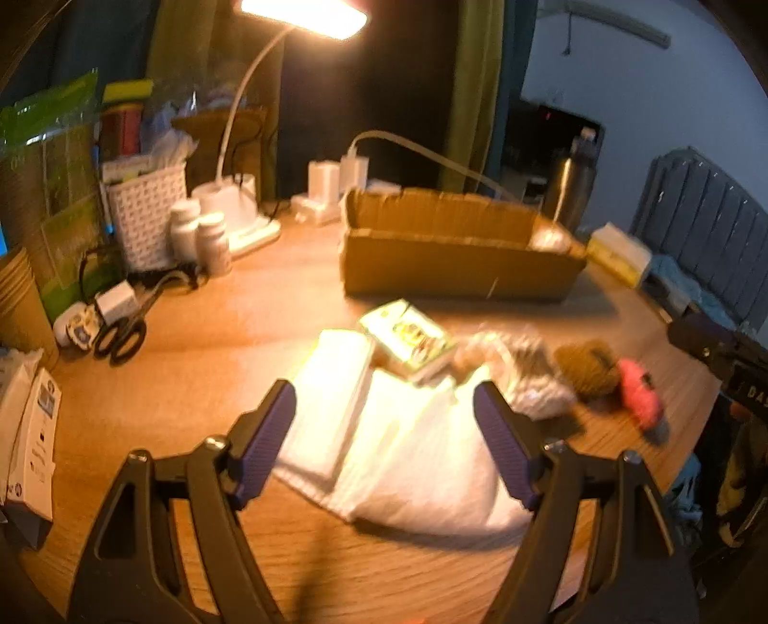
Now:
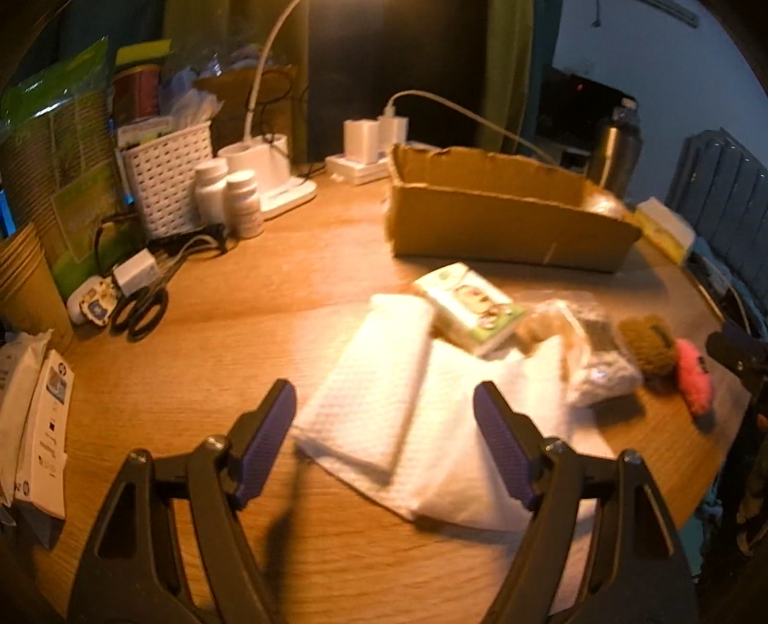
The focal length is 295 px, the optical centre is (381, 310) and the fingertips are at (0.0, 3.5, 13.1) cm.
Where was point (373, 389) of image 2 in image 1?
[318, 412]
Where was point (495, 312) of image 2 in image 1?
[428, 345]
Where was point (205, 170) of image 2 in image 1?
[180, 211]
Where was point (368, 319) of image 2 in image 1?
[315, 353]
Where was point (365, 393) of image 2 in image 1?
[312, 414]
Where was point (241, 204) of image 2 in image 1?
[210, 245]
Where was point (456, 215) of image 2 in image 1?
[400, 258]
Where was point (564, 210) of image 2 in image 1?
[502, 249]
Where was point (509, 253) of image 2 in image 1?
[453, 289]
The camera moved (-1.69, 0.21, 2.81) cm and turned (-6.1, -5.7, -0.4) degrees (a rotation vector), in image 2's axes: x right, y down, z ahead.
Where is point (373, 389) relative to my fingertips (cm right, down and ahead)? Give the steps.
Same point in image 1: (318, 412)
Lens distortion: too large to triangulate
Estimated depth: about 14.4 cm
Right of the camera = (x - centre x) * depth / focal length = (373 - 381) * 14.4 / 295 = -0.4 cm
Down from the camera = (y - centre y) * depth / focal length = (389 - 310) * 14.4 / 295 = 3.9 cm
From the fingertips = (right, down, depth) - fingertips = (-0.4, 3.9, 14.4) - (0.0, 3.5, 13.1) = (-0.4, 0.4, 1.3) cm
Between the fingers? maybe
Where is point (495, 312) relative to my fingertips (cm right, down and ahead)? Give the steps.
Same point in image 1: (428, 345)
Lens distortion: too large to triangulate
Estimated depth: about 16.9 cm
Right of the camera: about 6.9 cm
Down from the camera: about 0.1 cm
From the fingertips = (right, down, depth) - fingertips = (6.9, 0.1, 16.9) - (0.0, 3.5, 13.1) = (6.9, -3.4, 3.8) cm
Between the fingers? no
